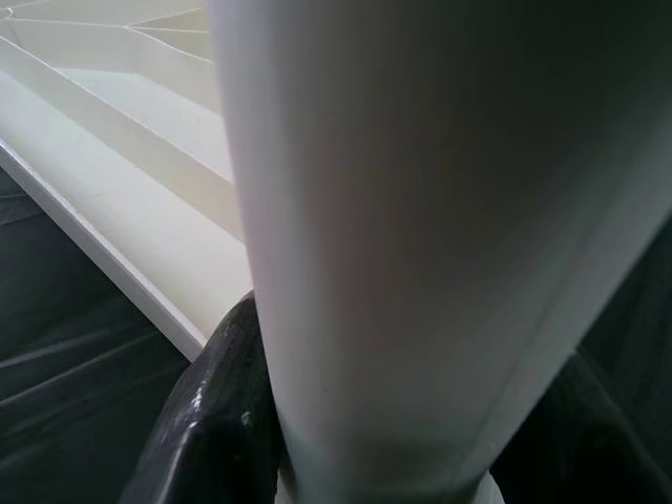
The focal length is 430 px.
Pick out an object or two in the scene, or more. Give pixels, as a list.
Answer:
- white tube (420, 232)

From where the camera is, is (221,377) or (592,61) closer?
(592,61)

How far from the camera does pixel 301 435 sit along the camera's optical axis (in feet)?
0.20

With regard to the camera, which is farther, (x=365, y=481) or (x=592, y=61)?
(x=365, y=481)

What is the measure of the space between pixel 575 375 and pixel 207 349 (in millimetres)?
55

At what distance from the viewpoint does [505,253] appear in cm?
4.9

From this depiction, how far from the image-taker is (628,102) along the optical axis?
41mm

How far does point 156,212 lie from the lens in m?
0.17

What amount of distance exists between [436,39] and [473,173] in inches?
0.53

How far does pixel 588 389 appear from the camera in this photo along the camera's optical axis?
61mm

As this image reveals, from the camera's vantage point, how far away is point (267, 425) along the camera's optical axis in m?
0.06

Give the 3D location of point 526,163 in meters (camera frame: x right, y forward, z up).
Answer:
(0.019, 0.043, 0.008)

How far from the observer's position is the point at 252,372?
0.06 m

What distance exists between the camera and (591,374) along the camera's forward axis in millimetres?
63

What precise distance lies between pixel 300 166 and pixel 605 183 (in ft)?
0.11

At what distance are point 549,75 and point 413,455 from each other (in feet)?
0.16

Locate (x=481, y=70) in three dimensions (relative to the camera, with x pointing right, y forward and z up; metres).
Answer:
(0.013, 0.039, 0.016)

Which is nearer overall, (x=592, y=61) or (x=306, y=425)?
(x=592, y=61)
